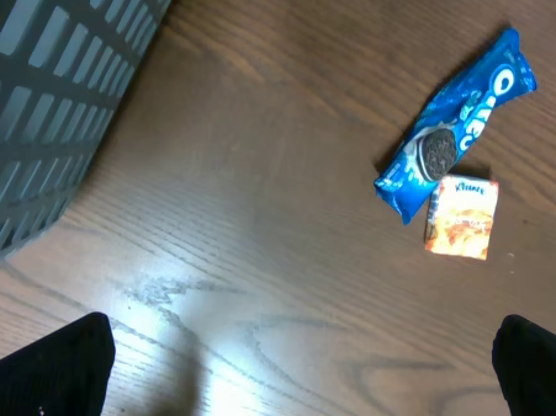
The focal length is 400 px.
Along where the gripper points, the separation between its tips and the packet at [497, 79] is 27.7 centimeters.
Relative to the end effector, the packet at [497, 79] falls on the right.
